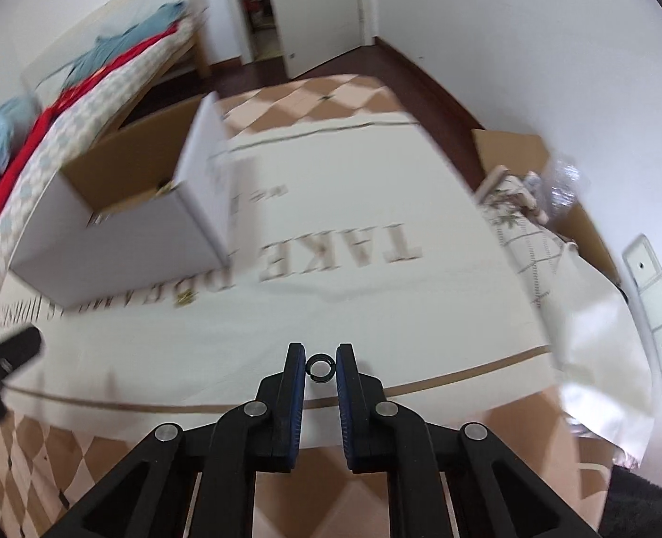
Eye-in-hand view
Q: What's the distance from my viewpoint to pixel (263, 237)?
1. 90mm 2. 190mm
A: 2
Q: Do you think pixel (489, 231) or pixel (139, 349) is closer to the camera?
1. pixel (139, 349) 2. pixel (489, 231)
A: 1
Q: Is pixel (425, 231) out past 400mm from the camera?
1. No 2. Yes
A: 1
Q: pixel (189, 131) further from lens than pixel (280, 152)
1. No 2. Yes
A: 1
Q: What is the distance between the camera and pixel (79, 313)?
1. 171mm 2. 368mm
A: 1
Q: how far apart pixel (425, 231) and pixel (263, 237)
1. 107mm 2. 13mm 3. 26mm 4. 52mm
A: 1
Q: Estimate the real-world distance between pixel (280, 152) and pixel (139, 349).
1. 127mm 2. 84mm 3. 193mm
A: 3
